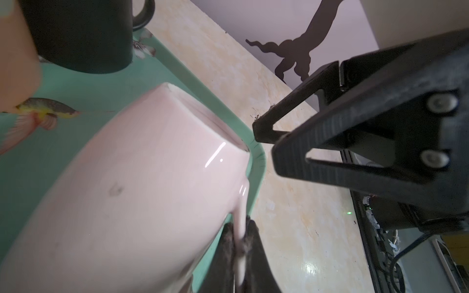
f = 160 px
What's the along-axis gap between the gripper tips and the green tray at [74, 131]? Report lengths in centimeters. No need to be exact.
7 centimeters

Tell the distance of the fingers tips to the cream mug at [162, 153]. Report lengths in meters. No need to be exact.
0.07 meters

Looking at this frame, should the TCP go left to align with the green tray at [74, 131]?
yes

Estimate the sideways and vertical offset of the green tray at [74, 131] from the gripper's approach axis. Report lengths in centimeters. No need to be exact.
left: 14 centimeters, then up: 3 centimeters

